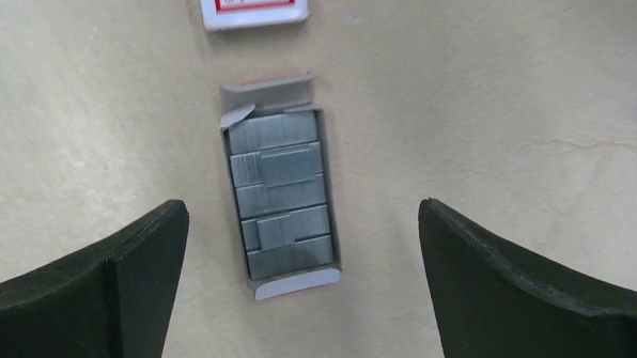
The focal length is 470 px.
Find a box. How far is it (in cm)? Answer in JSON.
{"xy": [270, 123], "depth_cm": 17.9}
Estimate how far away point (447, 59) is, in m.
0.191
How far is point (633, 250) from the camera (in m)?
0.234
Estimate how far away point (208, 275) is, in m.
0.192
